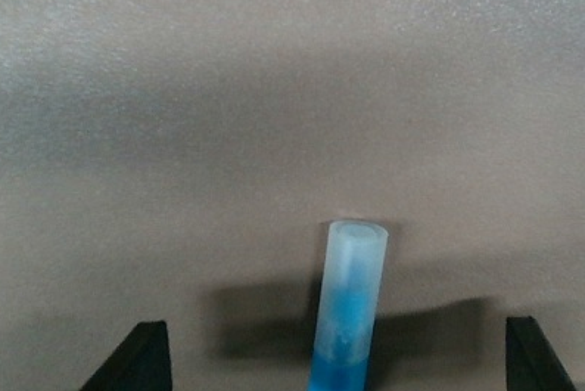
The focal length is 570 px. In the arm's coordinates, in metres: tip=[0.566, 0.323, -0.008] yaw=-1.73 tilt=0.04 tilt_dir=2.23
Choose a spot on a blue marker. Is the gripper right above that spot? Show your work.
Blue marker: at (345, 354)
Where the gripper would land: (338, 328)
Gap right in the image ≈ 0.003 m
Gap up in the image ≈ 0.000 m
Image right, in the arm's axes = (cos(yaw), sin(yaw)) = (cos(-1.73), sin(-1.73)) = (-0.159, -0.987)
Image up, in the arm's axes = (-sin(yaw), cos(yaw)) = (0.987, -0.159)
Move = gap right × image right + gap up × image up = 0.003 × (-0.159, -0.987) + 0.000 × (0.987, -0.159) = (0.000, -0.003) m
Target = tip + move = (0.566, 0.323) + (0.000, -0.003) = (0.566, 0.320) m
Distance to move = √(0.000² + (-0.003)²) = 0.003 m
Lined up (within 0.02 m)? 0.003 < 0.02, so yes
